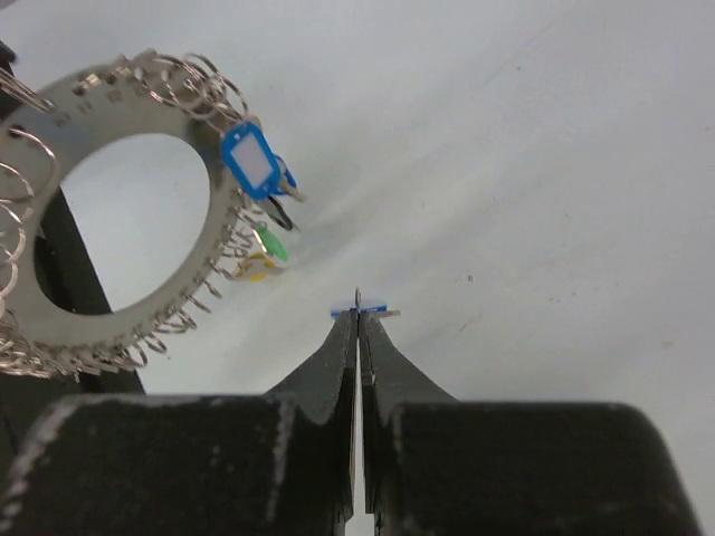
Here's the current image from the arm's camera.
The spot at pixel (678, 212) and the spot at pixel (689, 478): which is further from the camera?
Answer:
That would be the spot at pixel (678, 212).
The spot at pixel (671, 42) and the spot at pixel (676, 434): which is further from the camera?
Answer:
That would be the spot at pixel (671, 42).
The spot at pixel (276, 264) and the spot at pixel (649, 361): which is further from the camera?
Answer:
That would be the spot at pixel (276, 264).
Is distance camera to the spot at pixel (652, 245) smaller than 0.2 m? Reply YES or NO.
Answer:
NO.
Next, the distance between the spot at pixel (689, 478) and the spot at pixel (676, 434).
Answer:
~0.024 m
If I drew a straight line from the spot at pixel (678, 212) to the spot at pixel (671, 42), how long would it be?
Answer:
approx 0.157 m
